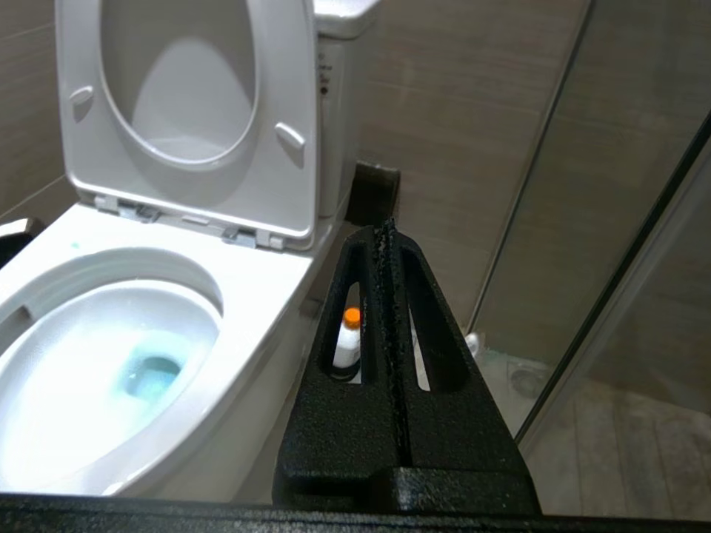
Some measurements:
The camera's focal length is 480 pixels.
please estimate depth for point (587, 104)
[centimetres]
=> approx. 74 cm
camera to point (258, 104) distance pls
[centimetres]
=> approx. 59 cm
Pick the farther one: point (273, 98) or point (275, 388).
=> point (275, 388)
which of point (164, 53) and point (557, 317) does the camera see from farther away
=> point (557, 317)
